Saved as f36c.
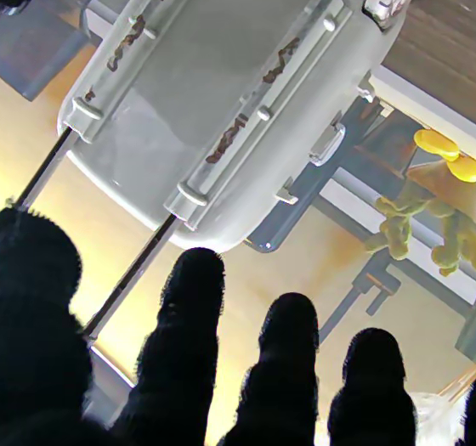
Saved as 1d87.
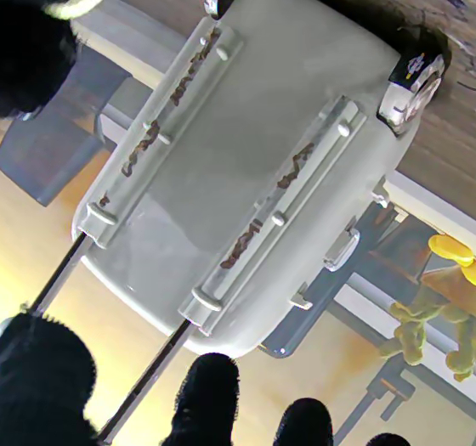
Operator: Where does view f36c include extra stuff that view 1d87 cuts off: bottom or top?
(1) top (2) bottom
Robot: (2) bottom
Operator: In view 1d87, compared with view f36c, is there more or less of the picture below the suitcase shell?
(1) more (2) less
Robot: (2) less
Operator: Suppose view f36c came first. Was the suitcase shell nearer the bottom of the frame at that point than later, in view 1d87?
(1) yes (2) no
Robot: (2) no
